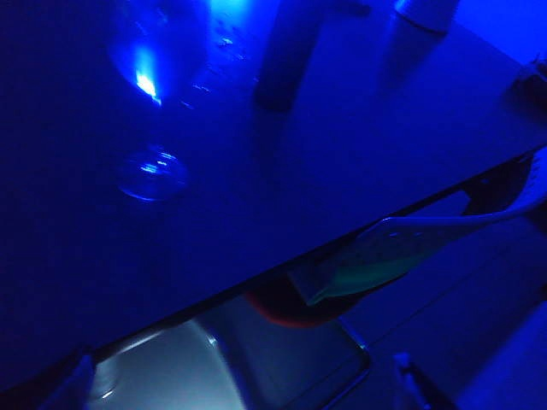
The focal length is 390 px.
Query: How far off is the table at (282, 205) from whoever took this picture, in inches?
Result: Roughly 18.2 inches from the viewpoint.
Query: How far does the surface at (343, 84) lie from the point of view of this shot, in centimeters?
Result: Its depth is about 71.1 centimeters.
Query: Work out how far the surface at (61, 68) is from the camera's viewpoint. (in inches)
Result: 20.2 inches.
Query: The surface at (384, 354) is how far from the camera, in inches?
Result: The camera is 49.0 inches from the surface at (384, 354).
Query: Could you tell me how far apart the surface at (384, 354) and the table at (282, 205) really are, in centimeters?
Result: 97.4 centimeters or so.
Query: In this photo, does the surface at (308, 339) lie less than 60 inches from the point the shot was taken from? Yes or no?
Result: Yes
